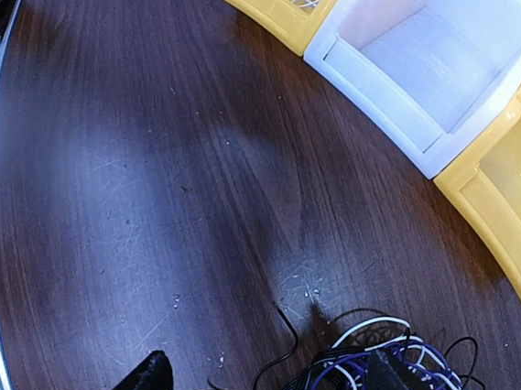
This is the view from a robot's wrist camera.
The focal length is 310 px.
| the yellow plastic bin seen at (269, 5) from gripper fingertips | 22.9 cm. |
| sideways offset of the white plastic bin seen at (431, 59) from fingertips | 14.5 cm to the right. |
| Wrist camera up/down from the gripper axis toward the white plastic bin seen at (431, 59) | Up. |
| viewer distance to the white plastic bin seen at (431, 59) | 22.6 cm. |
